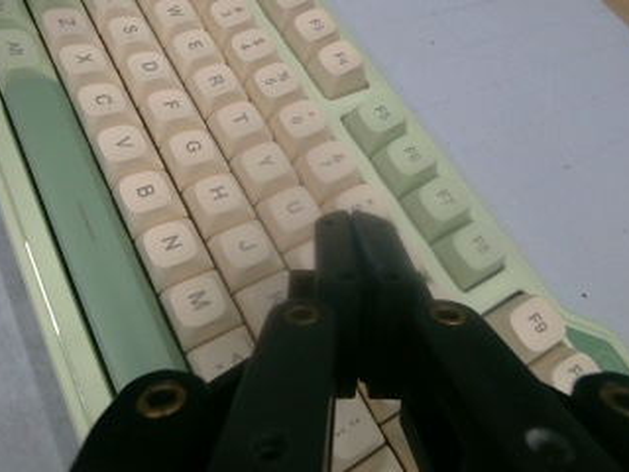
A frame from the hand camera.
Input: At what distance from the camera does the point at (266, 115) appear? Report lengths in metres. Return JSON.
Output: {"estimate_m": 0.151}
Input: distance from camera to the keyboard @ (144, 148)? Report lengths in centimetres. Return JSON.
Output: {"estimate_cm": 13.4}
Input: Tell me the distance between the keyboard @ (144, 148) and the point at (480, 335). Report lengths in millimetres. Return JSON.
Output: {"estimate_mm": 112}
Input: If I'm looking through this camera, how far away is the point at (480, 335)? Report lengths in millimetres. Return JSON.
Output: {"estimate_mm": 69}
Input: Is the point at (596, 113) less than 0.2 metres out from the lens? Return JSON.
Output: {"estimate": false}
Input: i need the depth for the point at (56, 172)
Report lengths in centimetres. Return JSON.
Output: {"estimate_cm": 12.5}
